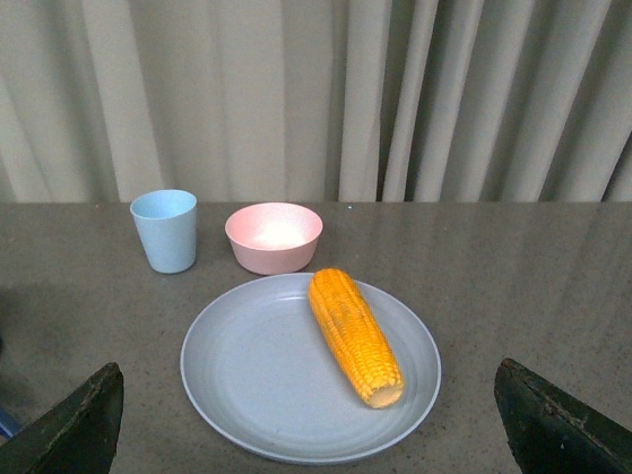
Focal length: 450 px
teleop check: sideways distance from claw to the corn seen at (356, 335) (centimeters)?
Right 6.5 cm

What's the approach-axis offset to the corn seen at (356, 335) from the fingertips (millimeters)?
Roughly 230 mm

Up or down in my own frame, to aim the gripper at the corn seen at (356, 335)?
Down

